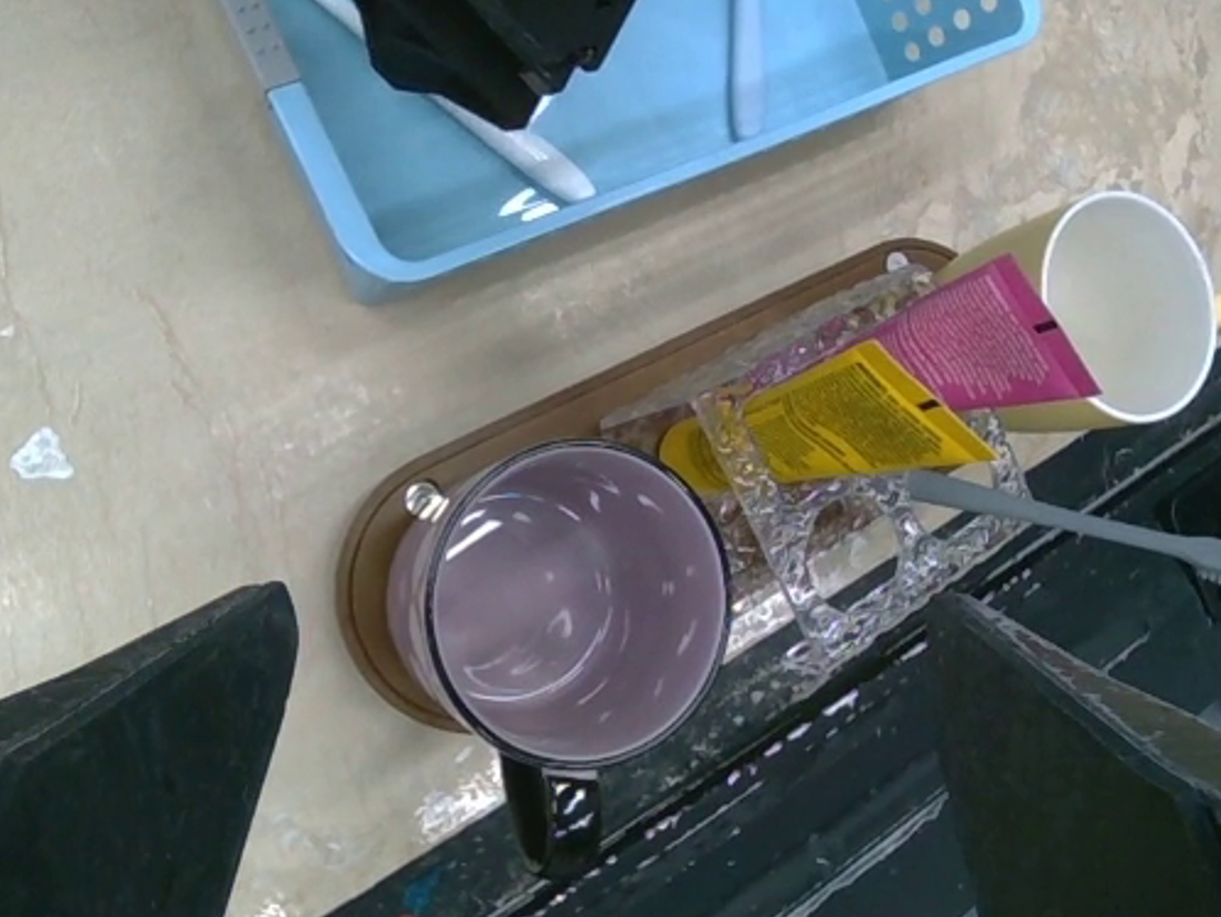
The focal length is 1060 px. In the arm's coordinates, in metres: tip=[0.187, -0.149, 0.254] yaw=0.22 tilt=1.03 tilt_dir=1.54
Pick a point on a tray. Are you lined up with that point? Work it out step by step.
Tray: pixel (886, 13)
Where the gripper would land if lowered straight down: (422, 598)
Offset right in the image ≈ 0.213 m
Offset up in the image ≈ 0.259 m
Image right, in the arm's axes = (cos(yaw), sin(yaw)) = (cos(0.22), sin(0.22)) = (0.976, 0.218)
Image up, in the arm's axes = (-sin(yaw), cos(yaw)) = (-0.218, 0.976)
Move = offset right × image right + offset up × image up = 0.213 × (0.976, 0.218) + 0.259 × (-0.218, 0.976) = (0.151, 0.299) m
Goal = tip + move = (0.187, -0.149) + (0.151, 0.299) = (0.338, 0.150) m
Length of the move = √(0.151² + 0.299²) = 0.335 m
Lined up (within 0.02 m)? 0.335 ≥ 0.02, so no
